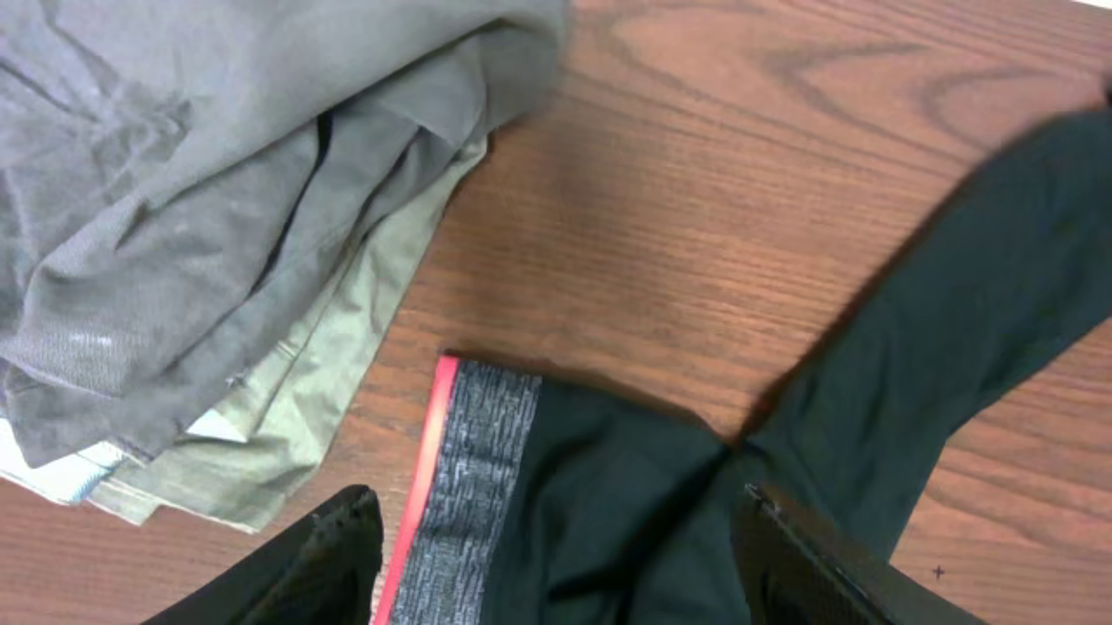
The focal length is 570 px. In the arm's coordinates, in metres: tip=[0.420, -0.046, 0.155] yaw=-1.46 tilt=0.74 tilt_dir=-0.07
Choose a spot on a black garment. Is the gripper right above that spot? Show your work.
Black garment: at (584, 483)
Spot straight below the gripper: (499, 486)
Error right in the image: about 0.038 m
Error up in the image: about 0.001 m
Image right, in the arm's axes = (cos(yaw), sin(yaw)) = (cos(-1.46), sin(-1.46)) = (0.111, -0.994)
Image up, in the arm's axes = (-sin(yaw), cos(yaw)) = (0.994, 0.111)
Move = error right * image right + error up * image up = 0.038 * (0.111, -0.994) + 0.001 * (0.994, 0.111) = (0.005, -0.038) m
New position = tip + move = (0.420, -0.046) + (0.005, -0.038) = (0.425, -0.084) m
Distance to move = sqrt(0.005^2 + (-0.038)^2) = 0.038 m
Lined up (within 0.02 m)? 0.038 >= 0.02, so no
